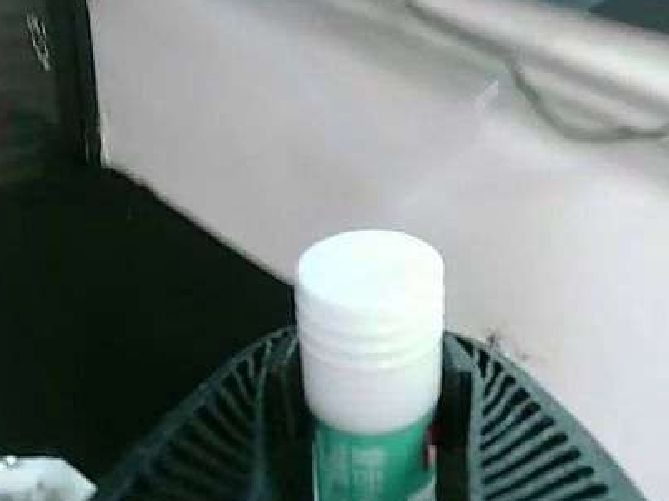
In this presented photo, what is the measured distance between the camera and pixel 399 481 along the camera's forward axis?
120 millimetres

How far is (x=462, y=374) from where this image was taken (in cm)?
11.8

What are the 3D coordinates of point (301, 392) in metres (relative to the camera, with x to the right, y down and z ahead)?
(-0.005, 0.023, 0.122)

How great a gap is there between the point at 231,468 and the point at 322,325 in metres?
0.024

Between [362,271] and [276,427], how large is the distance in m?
0.026

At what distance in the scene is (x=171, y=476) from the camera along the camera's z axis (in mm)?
95

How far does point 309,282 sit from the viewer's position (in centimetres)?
11.4

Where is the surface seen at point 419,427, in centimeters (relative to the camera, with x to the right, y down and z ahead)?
(1.3, 2.8, 11.8)

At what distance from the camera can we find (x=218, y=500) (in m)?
0.092

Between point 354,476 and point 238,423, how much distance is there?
2.5 centimetres

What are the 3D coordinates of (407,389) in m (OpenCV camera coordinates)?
(0.011, 0.021, 0.114)

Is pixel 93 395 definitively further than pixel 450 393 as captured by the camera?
Yes

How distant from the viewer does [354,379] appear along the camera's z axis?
4.41 inches

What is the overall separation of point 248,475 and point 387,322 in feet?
0.092

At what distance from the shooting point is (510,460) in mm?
96

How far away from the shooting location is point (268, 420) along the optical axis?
0.113 meters

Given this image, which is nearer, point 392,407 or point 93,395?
point 392,407

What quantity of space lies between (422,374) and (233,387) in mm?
28

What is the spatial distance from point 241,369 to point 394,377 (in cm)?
2.4

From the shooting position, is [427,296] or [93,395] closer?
[427,296]

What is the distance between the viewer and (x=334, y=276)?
115 mm
